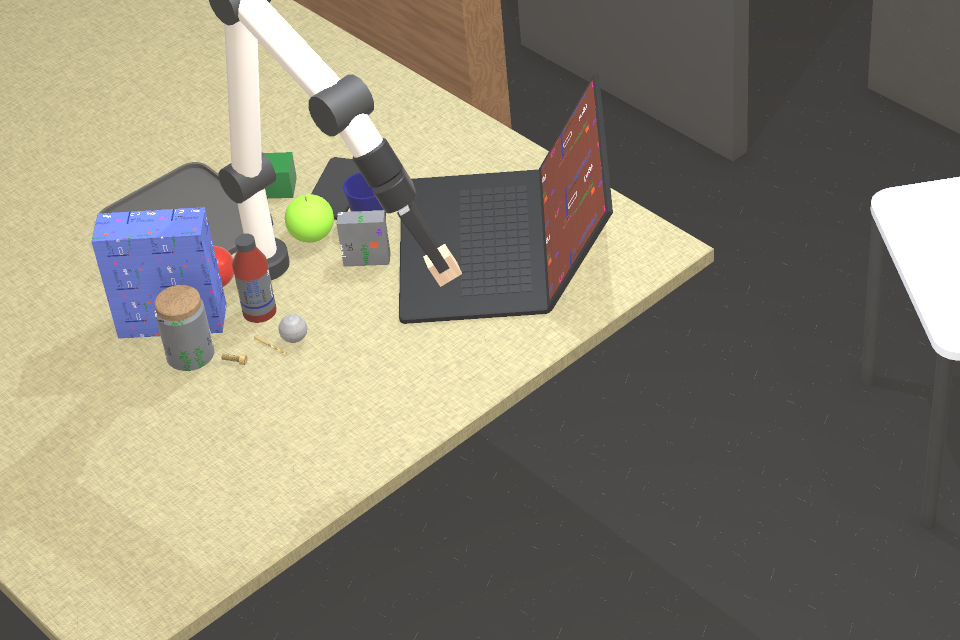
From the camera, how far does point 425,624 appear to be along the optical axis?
3.585 m

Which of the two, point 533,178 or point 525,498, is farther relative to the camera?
point 525,498

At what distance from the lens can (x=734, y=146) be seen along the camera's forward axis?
174.83 inches

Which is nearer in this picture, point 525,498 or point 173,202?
point 173,202

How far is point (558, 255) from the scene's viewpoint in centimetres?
316.0

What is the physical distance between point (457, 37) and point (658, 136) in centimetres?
56.6

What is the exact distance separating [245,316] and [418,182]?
0.405m

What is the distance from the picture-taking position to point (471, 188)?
3.369 m

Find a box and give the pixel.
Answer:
(156, 265)

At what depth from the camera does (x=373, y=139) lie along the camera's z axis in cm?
274.8

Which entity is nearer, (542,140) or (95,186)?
(95,186)

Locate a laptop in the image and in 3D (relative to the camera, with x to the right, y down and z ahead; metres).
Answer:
[512,228], at (0.053, -0.149, 3.283)

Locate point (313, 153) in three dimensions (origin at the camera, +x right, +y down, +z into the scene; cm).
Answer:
(-28.8, -28.8, 349.3)

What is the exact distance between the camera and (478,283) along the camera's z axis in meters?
3.191

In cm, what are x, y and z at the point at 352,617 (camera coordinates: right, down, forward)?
(-22.8, 53.1, 361.0)

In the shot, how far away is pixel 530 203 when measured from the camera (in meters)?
3.328

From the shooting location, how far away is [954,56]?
436.2 cm

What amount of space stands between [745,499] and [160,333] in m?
1.222

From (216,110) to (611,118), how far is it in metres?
1.277
